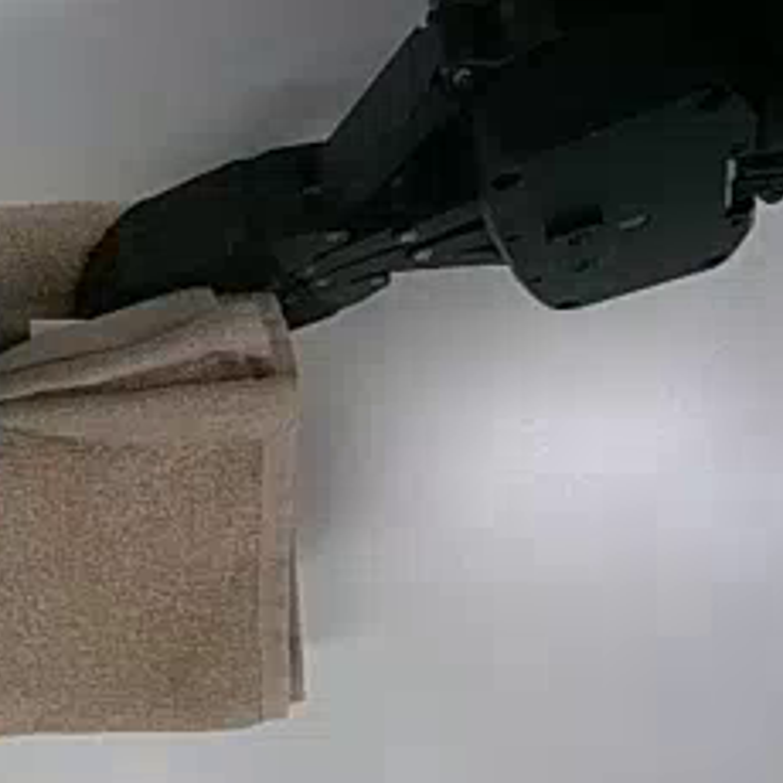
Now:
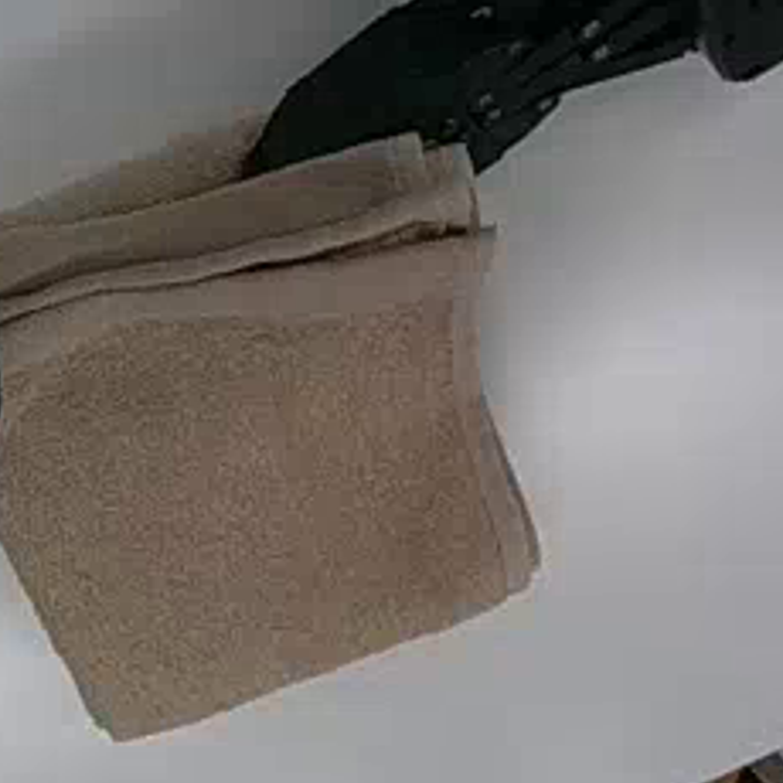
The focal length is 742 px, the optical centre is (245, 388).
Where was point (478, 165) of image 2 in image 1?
[299, 320]
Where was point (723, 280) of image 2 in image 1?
[565, 454]
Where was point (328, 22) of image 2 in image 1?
[200, 126]
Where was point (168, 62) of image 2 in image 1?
[28, 127]
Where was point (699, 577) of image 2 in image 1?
[494, 712]
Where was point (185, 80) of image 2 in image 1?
[43, 147]
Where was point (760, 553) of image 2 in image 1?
[558, 704]
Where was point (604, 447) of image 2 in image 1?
[419, 578]
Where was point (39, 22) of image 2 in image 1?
out of view
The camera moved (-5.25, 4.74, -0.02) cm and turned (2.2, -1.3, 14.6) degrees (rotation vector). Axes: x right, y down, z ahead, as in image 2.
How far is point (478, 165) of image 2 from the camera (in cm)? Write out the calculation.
Same point in image 1: (299, 320)
Lens distortion: small
With the camera's turn undone = (299, 320) rotated by (-2.2, 1.3, -14.6) degrees = (300, 335)
Shift in x = 300 - 478 = -178 px
Pixels from centre = 300 - 245 = 55 px
Depth = (focal length · move right - pixels from centre · move ahead) / shift = (742 · (-5.25) - 55 · (-0.02)) / (-178) = (-3895.5 - (-1.1)) / (-178) = -3894.4 / (-178) = 21.9 cm
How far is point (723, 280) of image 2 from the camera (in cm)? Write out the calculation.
Same point in image 1: (565, 454)
Lens distortion: small
With the camera's turn undone = (565, 454) rotated by (-2.2, 1.3, -14.6) degrees = (596, 397)
Shift in x = 596 - 723 = -127 px
Pixels from centre = 596 - 245 = 351 px
Depth = (focal length · move right - pixels from centre · move ahead) / shift = (742 · (-5.25) - 351 · (-0.02)) / (-127) = (-3895.5 - (-7.02)) / (-127) = -3888.48 / (-127) = 30.6 cm
